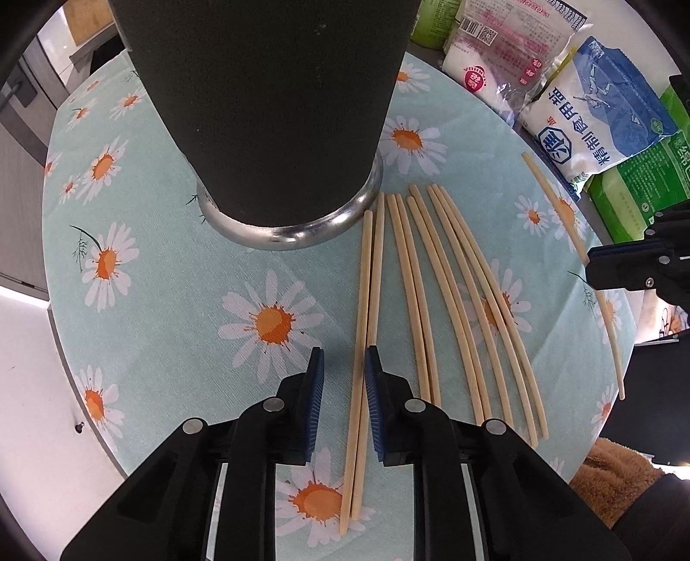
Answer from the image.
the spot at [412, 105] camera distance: 18cm
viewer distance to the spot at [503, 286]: 15cm
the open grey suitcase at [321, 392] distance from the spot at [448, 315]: no open grey suitcase visible
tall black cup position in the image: [268, 108]
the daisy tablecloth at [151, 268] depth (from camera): 13cm
